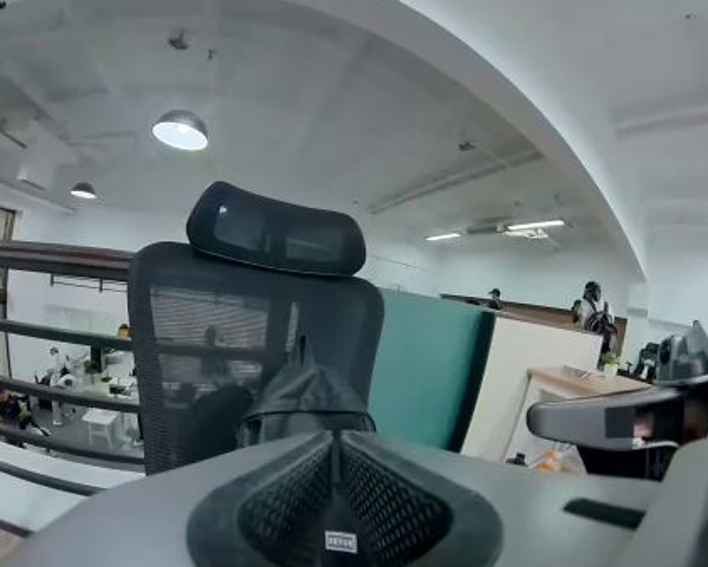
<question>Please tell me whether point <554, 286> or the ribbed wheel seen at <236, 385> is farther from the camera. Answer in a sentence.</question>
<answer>The camera can't see the ribbed wheel from here.</answer>
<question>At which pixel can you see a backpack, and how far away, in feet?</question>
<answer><302, 398>, 1.1 feet</answer>
